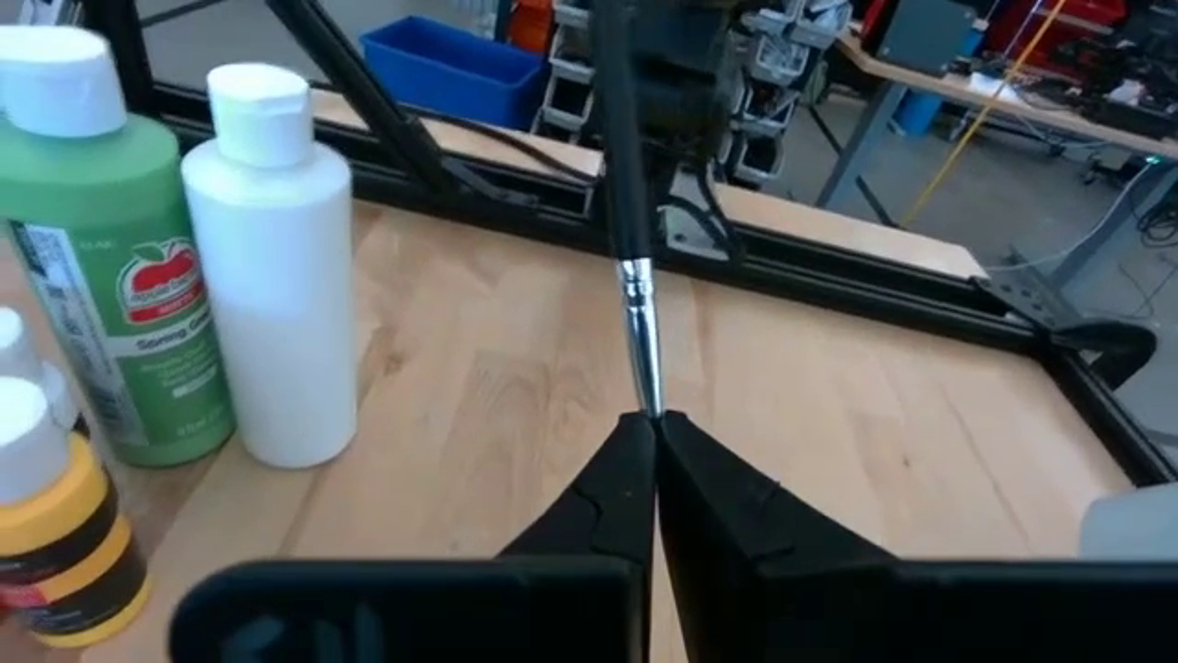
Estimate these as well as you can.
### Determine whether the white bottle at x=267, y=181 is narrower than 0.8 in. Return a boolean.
false

